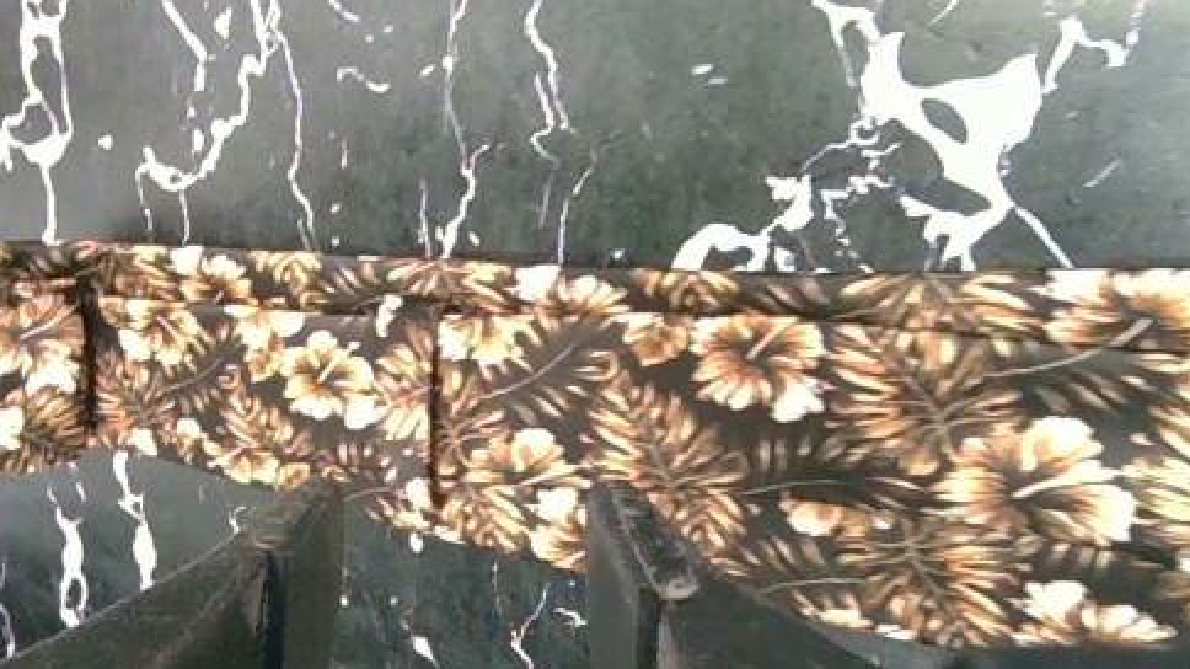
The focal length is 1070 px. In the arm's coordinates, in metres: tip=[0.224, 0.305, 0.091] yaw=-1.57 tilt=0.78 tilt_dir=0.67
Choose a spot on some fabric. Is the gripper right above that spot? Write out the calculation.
Fabric: pixel (1144, 458)
Going straight down, the gripper lands at: (646, 384)
Offset right in the picture ≈ 0.083 m
Offset up in the picture ≈ 0.000 m
Picture right, in the arm's axes = (cos(yaw), sin(yaw)) = (cos(-1.57), sin(-1.57)) = (0.001, -1.000)
Picture up, in the arm's axes = (-sin(yaw), cos(yaw)) = (1.000, 0.001)
Move = offset right × picture right + offset up × picture up = 0.083 × (0.001, -1.000) + 0.000 × (1.000, 0.001) = (0.000, -0.083) m
Target = tip + move = (0.224, 0.305) + (0.000, -0.083) = (0.224, 0.222) m
Length of the move = √(0.000² + (-0.083)²) = 0.083 m
Lined up (within 0.02 m)? 0.083 ≥ 0.02, so no
